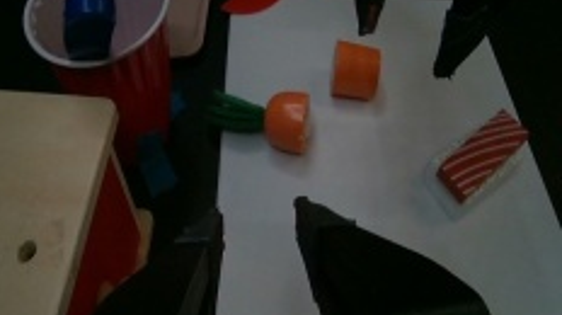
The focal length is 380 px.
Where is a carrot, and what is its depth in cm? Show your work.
Pixel: (357, 66)
Endpoints: (335, 68), (379, 73)
Size in the image = √((379 - 335)² + (73 - 68)²) = 44 px
Real size ≈ 3.8 cm
Depth = focal length × real size / size in the image = 380 × 3.8 / 44 = 32.8 cm
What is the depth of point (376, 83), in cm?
33.7
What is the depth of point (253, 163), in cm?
32.4
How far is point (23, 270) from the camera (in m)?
0.167
